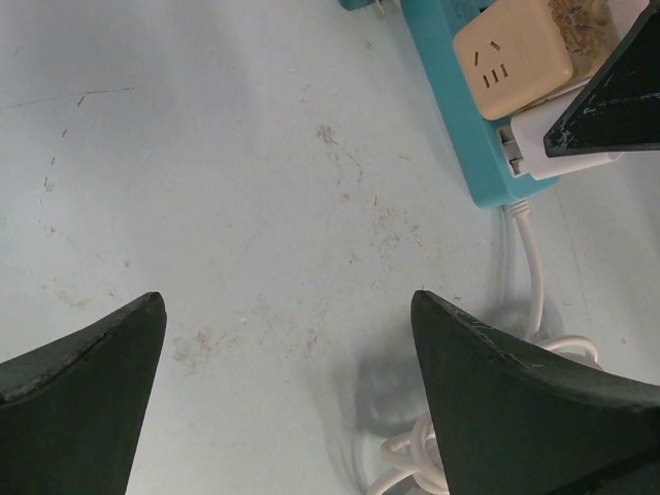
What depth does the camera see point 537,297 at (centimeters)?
About 31.7 centimeters
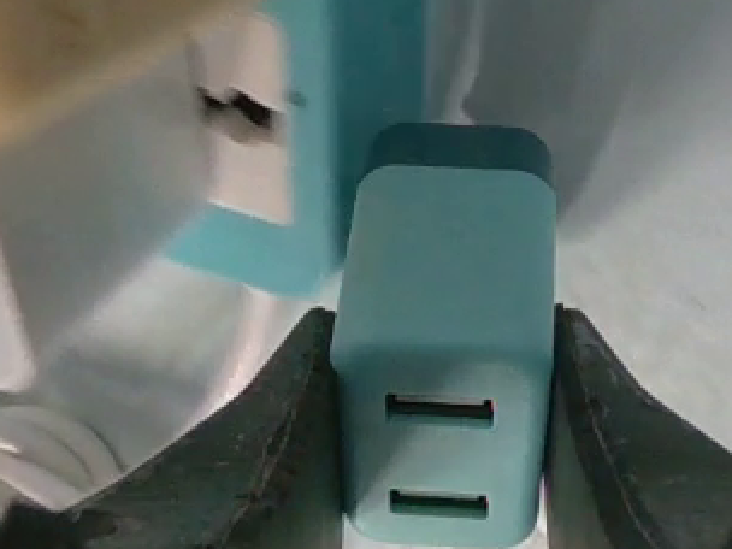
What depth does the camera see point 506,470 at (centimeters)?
About 12.6 centimeters
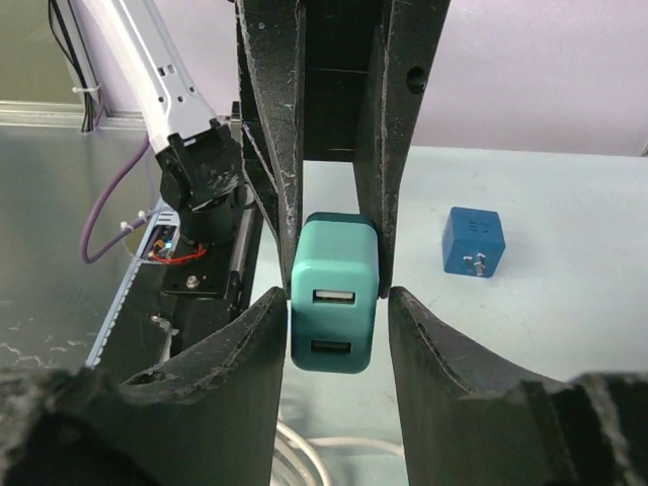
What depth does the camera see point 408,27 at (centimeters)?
About 14.7 centimeters
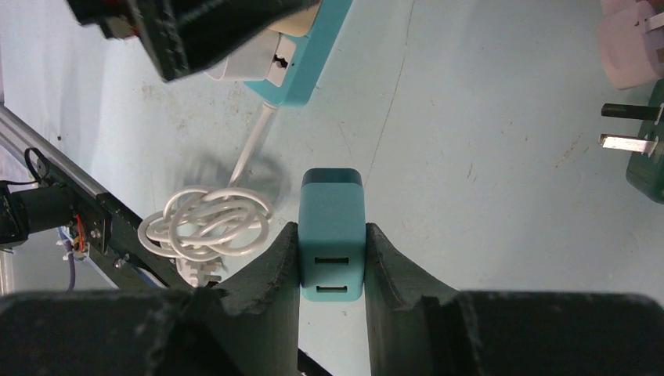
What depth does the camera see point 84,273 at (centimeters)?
About 54.8 centimeters
